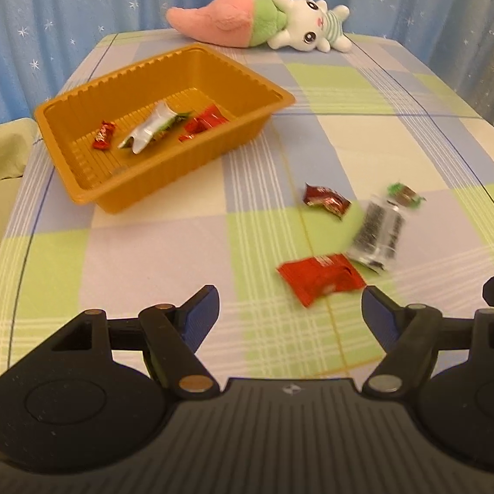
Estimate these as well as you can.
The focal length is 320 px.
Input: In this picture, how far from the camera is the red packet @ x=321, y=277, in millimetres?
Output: 268 mm
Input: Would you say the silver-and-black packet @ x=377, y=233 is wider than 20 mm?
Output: yes
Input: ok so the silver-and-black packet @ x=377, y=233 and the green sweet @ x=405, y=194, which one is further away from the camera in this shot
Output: the green sweet
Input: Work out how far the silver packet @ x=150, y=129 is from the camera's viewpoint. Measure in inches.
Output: 14.0 in
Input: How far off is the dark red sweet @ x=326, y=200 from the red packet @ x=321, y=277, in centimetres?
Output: 9.9 cm
